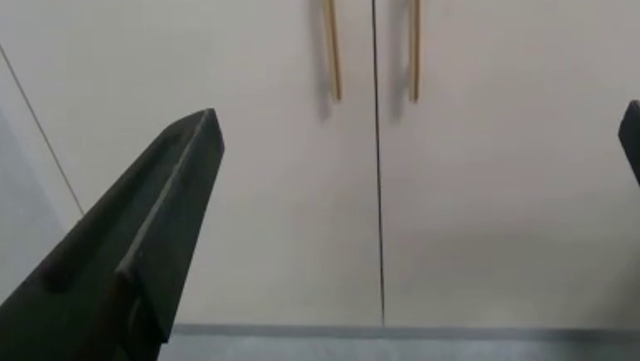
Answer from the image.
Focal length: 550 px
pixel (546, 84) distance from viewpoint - 559 millimetres.
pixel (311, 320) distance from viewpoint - 897 millimetres.
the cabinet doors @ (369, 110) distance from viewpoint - 610 millimetres.
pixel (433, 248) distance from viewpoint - 754 millimetres.
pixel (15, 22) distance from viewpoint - 591 millimetres.
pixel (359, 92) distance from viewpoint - 596 millimetres.
